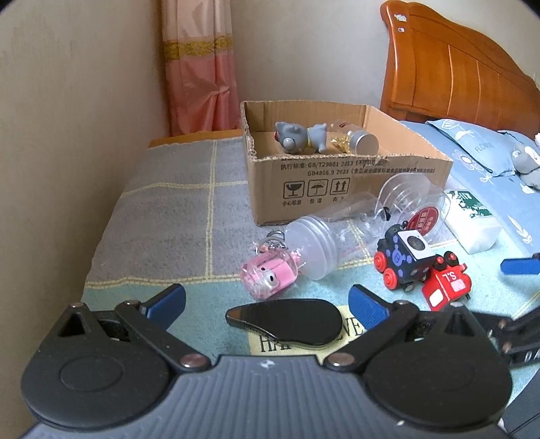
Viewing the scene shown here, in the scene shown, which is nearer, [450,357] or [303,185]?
[450,357]

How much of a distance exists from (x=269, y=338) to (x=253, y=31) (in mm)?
1085

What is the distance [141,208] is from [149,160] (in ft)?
0.438

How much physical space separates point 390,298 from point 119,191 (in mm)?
466

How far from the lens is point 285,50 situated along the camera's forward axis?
872mm

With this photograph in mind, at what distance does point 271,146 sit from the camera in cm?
37.7

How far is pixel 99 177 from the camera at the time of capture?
0.339 metres

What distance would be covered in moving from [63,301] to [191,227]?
195 mm

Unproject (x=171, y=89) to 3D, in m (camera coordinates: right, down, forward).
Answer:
(-0.303, -0.430, 0.665)

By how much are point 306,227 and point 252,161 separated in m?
0.072

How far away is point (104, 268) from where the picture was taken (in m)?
0.206

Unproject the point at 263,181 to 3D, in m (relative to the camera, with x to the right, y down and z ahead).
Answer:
(-0.004, -0.040, 0.220)

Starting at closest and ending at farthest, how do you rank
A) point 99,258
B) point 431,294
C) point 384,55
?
point 431,294, point 99,258, point 384,55

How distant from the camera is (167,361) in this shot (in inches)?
2.38

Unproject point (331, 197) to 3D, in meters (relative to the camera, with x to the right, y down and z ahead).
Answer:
(0.063, -0.030, 0.245)

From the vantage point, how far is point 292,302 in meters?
0.183

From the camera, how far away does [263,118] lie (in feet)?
1.344

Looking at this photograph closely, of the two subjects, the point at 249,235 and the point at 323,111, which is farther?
the point at 323,111

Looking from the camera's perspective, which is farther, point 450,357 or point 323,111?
point 323,111

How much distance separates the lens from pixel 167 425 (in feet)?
0.119

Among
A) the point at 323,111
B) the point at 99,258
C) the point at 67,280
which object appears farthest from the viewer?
the point at 323,111

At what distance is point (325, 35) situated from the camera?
0.835 metres

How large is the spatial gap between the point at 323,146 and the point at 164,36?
63.4 centimetres
